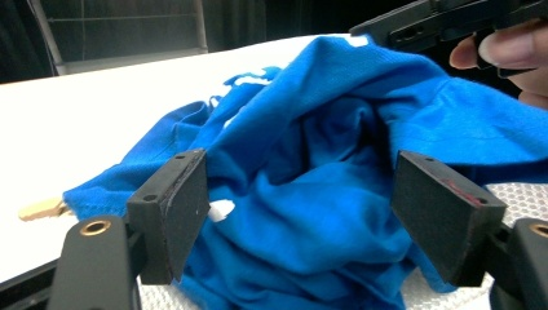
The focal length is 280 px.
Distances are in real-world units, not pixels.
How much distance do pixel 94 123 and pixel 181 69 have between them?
190mm

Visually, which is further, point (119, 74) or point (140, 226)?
point (119, 74)

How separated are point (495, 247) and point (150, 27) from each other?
178.9 cm

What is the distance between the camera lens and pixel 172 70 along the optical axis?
1.393 ft

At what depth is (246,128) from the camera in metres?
0.10

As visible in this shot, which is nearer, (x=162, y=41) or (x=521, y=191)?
(x=521, y=191)

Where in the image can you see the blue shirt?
(323, 160)

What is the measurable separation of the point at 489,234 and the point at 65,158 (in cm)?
27.5

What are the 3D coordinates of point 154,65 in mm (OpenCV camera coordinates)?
(-194, -146, 453)

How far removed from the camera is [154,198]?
0.223 feet

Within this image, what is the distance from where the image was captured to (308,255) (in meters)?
0.09

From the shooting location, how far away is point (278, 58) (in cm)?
48.9

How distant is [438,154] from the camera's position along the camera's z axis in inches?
3.83

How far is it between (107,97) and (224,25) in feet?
5.02

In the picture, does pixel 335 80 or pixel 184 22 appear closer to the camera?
pixel 335 80

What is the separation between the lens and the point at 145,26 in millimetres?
1513

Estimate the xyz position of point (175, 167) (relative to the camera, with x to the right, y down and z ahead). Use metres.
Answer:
(-0.030, 0.004, 0.085)

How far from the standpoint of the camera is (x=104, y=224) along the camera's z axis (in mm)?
64
